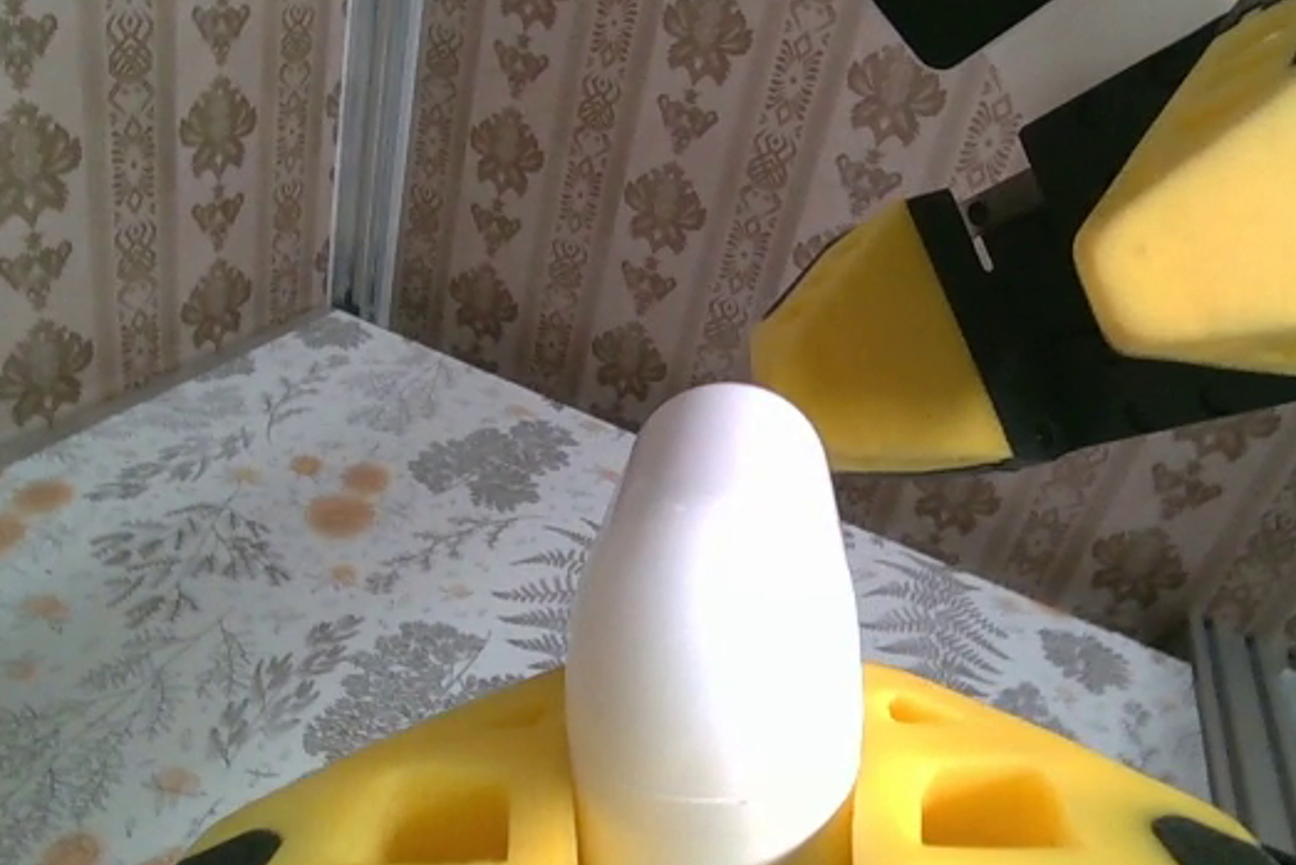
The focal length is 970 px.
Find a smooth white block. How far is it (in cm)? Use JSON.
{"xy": [714, 660], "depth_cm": 6.1}
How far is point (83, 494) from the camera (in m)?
0.55
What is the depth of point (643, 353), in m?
0.80
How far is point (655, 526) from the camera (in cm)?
6.6
